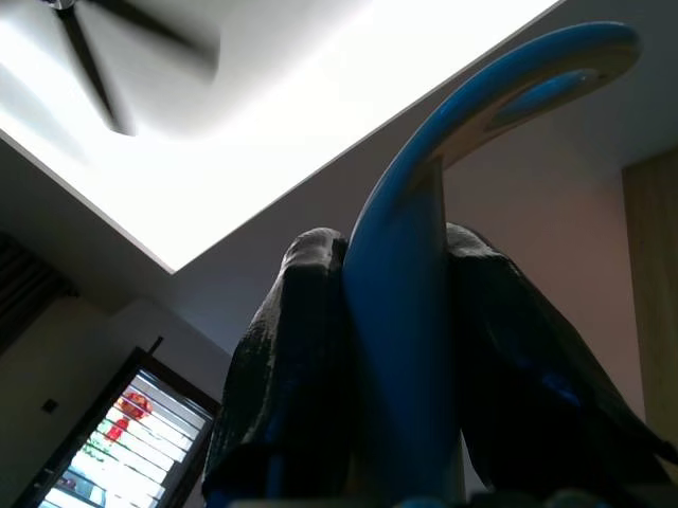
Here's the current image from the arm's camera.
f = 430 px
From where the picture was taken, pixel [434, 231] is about 6.8 centimetres away.
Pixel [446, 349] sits 6.8 centimetres from the camera.
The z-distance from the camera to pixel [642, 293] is 82.8 centimetres.
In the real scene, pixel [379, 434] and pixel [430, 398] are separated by 1.0 centimetres, point to point.
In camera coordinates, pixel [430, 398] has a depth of 6.6 centimetres.
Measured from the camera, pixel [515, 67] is 6.3 centimetres away.
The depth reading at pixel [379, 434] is 6.7 centimetres.
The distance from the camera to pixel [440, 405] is 6.7 centimetres.
